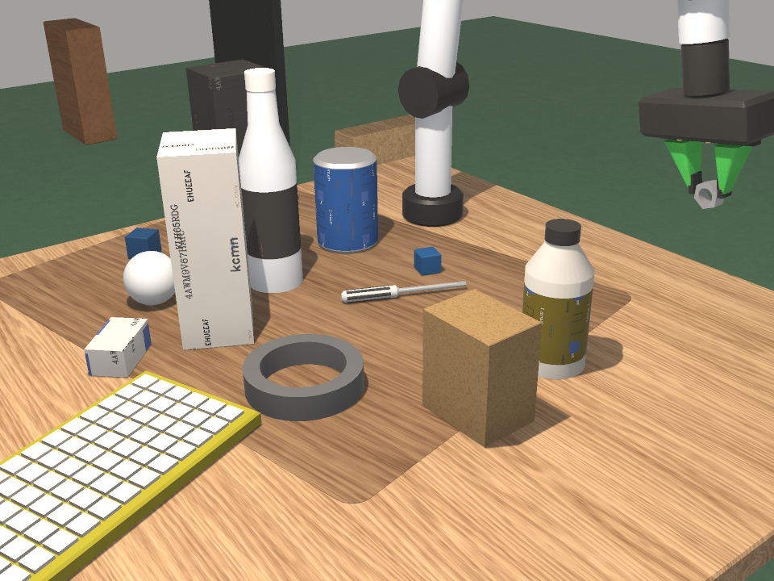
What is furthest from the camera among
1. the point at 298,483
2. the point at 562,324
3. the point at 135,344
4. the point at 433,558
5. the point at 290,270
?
the point at 290,270

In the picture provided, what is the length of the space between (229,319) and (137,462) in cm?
20.2

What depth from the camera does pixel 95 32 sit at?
12.171 ft

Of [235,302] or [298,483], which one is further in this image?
[235,302]

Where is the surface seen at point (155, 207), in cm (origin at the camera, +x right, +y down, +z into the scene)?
(-84.5, -30.1, 315.2)

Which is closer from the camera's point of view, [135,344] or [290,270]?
[135,344]

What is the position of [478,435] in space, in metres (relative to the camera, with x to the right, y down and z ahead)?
(0.073, 0.115, 0.685)

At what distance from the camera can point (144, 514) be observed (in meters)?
0.614

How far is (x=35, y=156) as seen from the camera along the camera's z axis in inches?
146.72

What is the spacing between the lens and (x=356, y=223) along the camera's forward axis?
1.006m

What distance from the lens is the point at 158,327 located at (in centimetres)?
86.8

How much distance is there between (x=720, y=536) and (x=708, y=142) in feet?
1.327

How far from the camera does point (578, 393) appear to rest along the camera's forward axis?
2.468 ft

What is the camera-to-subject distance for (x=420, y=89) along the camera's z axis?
1.026m

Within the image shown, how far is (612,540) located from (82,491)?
373 mm

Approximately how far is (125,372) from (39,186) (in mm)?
2874

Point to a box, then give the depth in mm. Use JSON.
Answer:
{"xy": [118, 347], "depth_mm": 776}

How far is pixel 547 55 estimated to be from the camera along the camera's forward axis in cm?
546.9
